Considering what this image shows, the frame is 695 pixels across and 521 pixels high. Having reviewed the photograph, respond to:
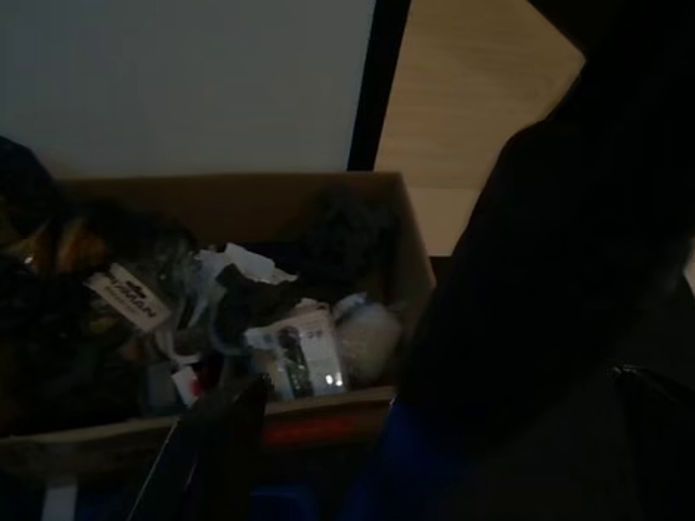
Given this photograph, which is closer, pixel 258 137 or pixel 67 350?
pixel 67 350

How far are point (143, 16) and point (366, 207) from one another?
0.276 m

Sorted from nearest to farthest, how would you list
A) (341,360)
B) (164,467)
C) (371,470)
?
(164,467) < (371,470) < (341,360)

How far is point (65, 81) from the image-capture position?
1.749 feet

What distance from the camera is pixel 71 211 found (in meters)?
0.523

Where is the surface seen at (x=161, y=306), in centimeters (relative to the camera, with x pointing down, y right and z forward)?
(4.4, -17.8, 57.8)

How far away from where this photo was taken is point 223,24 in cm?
50.6

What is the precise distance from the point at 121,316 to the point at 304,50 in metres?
0.291

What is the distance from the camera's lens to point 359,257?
0.643 m

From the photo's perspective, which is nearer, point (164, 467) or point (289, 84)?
point (164, 467)

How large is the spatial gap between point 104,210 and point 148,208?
0.294 ft

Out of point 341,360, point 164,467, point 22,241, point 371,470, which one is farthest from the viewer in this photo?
point 341,360

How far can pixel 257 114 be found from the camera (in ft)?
1.914

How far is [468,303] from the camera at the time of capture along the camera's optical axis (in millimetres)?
76

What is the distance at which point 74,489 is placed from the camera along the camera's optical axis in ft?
1.872

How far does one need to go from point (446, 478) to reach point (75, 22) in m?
0.510

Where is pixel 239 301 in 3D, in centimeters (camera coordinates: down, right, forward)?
(4.0, -10.6, 58.7)

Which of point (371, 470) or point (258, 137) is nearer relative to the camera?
point (371, 470)

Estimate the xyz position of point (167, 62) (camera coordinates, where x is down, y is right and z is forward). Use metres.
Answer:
(-0.171, -0.156, 0.529)

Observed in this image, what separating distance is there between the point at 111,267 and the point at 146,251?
0.041 m

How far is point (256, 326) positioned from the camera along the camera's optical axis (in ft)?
1.908

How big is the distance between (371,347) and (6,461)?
0.332 meters

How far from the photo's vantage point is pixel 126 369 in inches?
21.13
